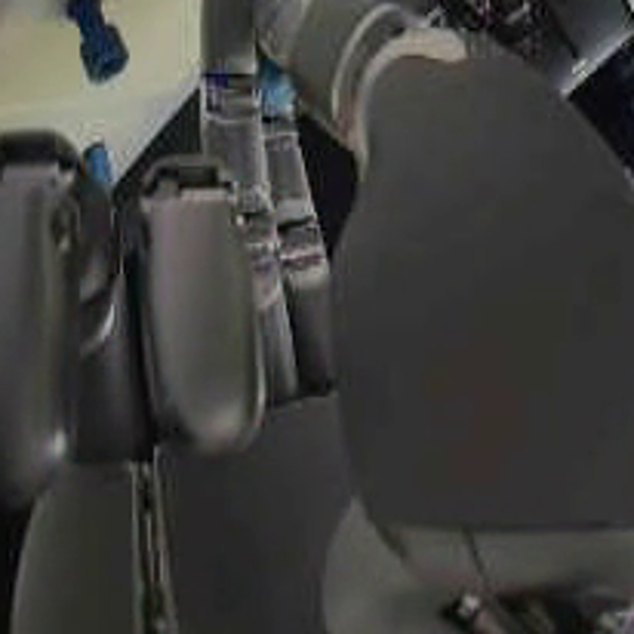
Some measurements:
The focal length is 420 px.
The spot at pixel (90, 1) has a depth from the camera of 93 mm.
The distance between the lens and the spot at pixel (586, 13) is 979 mm.
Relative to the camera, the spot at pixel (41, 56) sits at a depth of 104 mm.
